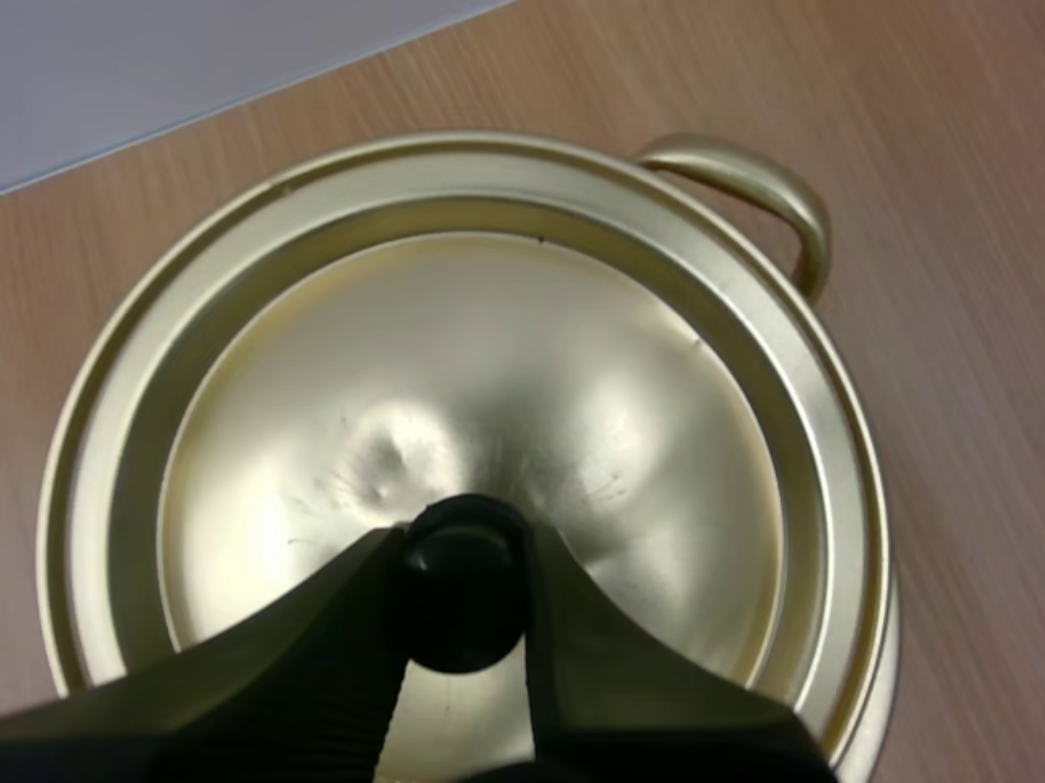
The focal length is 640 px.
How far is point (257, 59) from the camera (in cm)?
23.2
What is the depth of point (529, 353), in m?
0.142
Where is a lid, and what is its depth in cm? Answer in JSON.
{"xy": [422, 318], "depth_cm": 14.3}
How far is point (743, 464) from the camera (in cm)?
14.0
